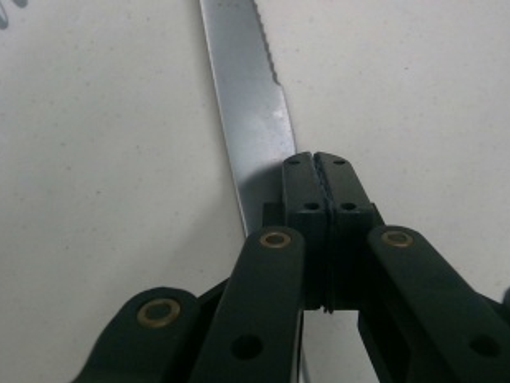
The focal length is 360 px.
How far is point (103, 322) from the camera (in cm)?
9.8
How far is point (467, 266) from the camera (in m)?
0.129
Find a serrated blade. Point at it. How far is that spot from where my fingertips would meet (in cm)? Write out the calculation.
Where the fingertips would meet: pixel (304, 182), depth ≈ 10.8 cm
Serrated blade: pixel (258, 132), depth ≈ 11.1 cm
Ahead = object depth − fingertip depth = 11.1 − 10.8 = 0.3 cm
Right of the fingertips ≈ -1.4 cm
Down from the fingertips ≈ -1.6 cm
Distance = √(ahead² + right² + down²) = √(0.3² + (-1.4)² + (-1.6)²) = 2.1 cm
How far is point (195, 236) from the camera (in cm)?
10.6
